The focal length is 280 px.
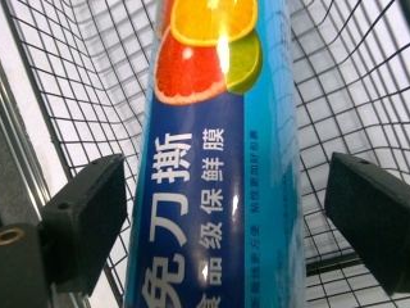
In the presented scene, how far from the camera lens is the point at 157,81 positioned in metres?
0.081

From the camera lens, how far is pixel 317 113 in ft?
0.560

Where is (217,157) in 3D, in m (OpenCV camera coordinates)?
(0.003, 0.001, 0.080)

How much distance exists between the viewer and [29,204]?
1.027 m

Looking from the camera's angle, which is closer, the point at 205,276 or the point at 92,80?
the point at 205,276

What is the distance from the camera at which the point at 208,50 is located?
3.54 inches

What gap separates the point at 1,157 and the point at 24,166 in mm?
116

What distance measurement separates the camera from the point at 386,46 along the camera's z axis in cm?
15.9

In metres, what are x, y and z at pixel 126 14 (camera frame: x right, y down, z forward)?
(-0.056, -0.099, 0.196)

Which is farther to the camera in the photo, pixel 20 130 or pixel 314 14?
pixel 20 130

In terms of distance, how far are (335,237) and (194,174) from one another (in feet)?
0.439

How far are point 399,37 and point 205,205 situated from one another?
156 mm

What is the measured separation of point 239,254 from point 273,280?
0.012 m

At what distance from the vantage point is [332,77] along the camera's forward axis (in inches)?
6.58

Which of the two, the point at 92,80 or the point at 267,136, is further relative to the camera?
the point at 92,80

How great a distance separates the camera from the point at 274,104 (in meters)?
0.089

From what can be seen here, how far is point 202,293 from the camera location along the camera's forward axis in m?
0.071
